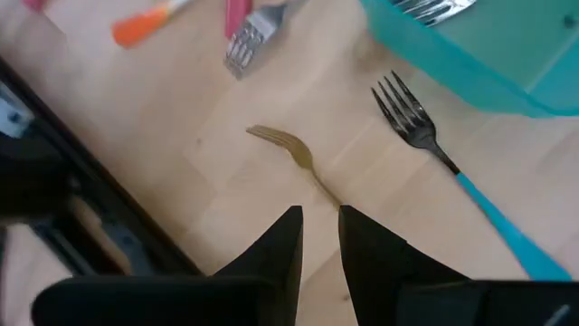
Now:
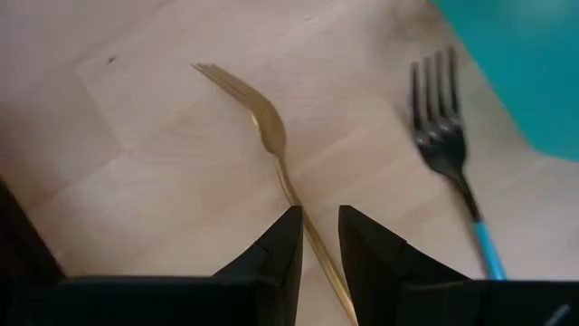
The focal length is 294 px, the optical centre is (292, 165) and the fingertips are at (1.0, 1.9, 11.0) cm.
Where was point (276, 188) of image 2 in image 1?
[313, 188]
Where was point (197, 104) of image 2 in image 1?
[252, 153]
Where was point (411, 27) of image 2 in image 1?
[369, 62]
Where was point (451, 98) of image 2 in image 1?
[410, 96]
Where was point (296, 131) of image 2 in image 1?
[316, 148]
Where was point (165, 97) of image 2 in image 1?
[233, 154]
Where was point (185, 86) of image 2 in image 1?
[242, 144]
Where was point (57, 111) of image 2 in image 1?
[177, 178]
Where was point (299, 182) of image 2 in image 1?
[328, 180]
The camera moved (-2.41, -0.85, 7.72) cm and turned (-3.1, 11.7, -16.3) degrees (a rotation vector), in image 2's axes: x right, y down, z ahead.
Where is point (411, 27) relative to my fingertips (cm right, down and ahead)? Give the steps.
In image 1: (369, 62)
Lens distortion: small
Without the rotation = (369, 62) rotated by (3.1, -11.7, 16.3) degrees = (336, 66)
Disparity in x = 336 - 411 = -75 px
Pixels from centre = 336 - 292 = 44 px
Depth = (focal length × move right - pixels from centre × move ahead) / disparity = (294 × (-2.41) - 44 × 7.72) / (-75) = (-708.54 - 339.68) / (-75) = -1048.22 / (-75) = 14.0 cm
Right of the camera = (x - centre x) × depth / focal length = (411 - 292) × 14.0 / 294 = 5.7 cm
Down from the camera = (y - centre y) × depth / focal length = (27 - 165) × 14.0 / 294 = -6.6 cm
Offset = (right, down, depth) - fingertips = (5.7, -6.6, 14.0) - (1.0, 1.9, 11.0) = (4.7, -8.5, 3.0) cm
Would closing now pinch that exact spot? no
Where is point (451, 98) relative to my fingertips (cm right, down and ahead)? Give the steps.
In image 1: (410, 96)
Lens distortion: small
Without the rotation = (410, 96) rotated by (3.1, -11.7, 16.3) degrees = (362, 110)
Disparity in x = 362 - 451 = -89 px
Pixels from centre = 362 - 292 = 70 px
Depth = (focal length × move right - pixels from centre × move ahead) / disparity = (294 × (-2.41) - 70 × 7.72) / (-89) = (-708.54 - 540.4) / (-89) = -1248.94 / (-89) = 14.0 cm
Right of the camera ≈ 7.7 cm
Down from the camera ≈ -3.3 cm
Offset = (right, down, depth) - fingertips = (7.7, -3.3, 14.0) - (1.0, 1.9, 11.0) = (6.7, -5.2, 3.0) cm
Would closing now pinch that exact spot? no
